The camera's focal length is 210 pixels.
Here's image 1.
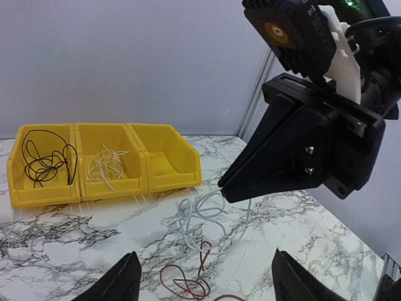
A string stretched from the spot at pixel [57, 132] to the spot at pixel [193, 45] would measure 0.436 metres.
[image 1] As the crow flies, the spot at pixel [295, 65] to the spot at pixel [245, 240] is 0.338 metres.
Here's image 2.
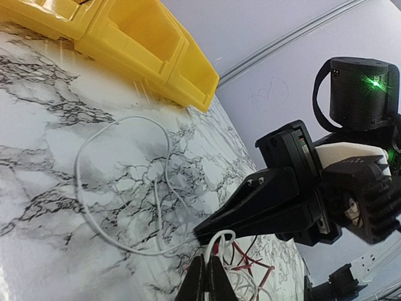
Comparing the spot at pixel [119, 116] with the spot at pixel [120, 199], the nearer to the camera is the spot at pixel [120, 199].
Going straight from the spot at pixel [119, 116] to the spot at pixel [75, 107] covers 0.050 metres.
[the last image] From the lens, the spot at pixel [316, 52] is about 0.660 metres away.
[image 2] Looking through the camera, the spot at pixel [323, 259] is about 0.593 metres away.
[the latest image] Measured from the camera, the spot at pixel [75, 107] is 0.137 metres away.
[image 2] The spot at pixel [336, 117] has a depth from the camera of 0.168 metres.
